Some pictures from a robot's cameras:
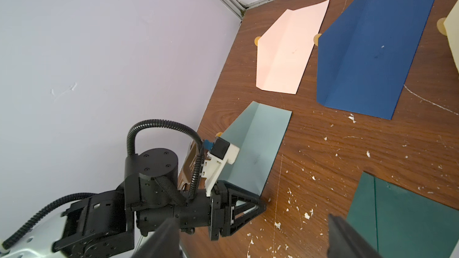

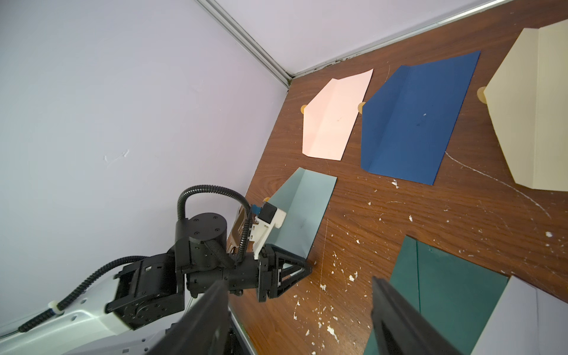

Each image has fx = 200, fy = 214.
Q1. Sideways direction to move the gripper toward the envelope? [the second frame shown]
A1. right

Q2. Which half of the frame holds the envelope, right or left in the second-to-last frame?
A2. right

